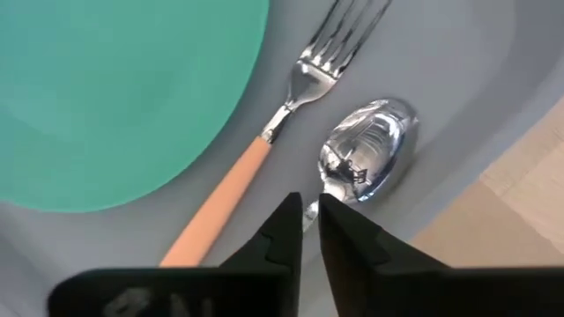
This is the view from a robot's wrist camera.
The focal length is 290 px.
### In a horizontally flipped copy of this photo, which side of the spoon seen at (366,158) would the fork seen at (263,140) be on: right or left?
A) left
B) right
B)

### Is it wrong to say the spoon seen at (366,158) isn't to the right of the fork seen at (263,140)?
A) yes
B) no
A)

